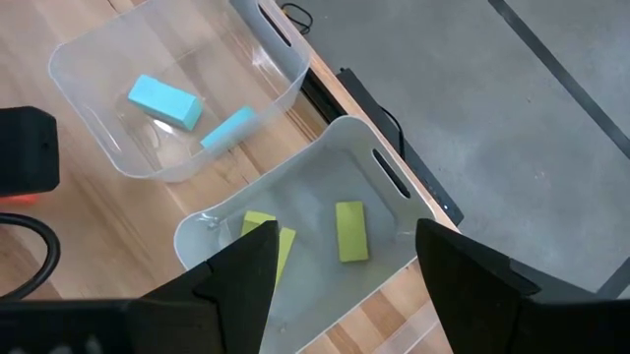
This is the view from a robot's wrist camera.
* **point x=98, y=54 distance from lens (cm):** 33
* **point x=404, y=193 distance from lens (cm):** 32
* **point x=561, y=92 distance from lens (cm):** 147
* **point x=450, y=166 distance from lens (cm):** 133
